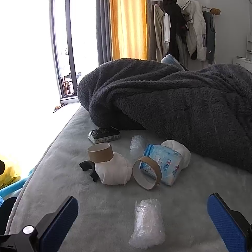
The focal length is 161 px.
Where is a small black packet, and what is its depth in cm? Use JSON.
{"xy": [104, 134], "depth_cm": 39.3}
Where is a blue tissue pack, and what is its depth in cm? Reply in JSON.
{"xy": [162, 163], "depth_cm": 27.4}
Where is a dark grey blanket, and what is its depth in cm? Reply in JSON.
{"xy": [207, 109], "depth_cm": 33.4}
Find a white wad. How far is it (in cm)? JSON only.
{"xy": [113, 171], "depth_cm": 25.5}
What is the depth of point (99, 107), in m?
0.403
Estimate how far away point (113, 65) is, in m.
0.449
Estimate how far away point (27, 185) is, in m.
0.272
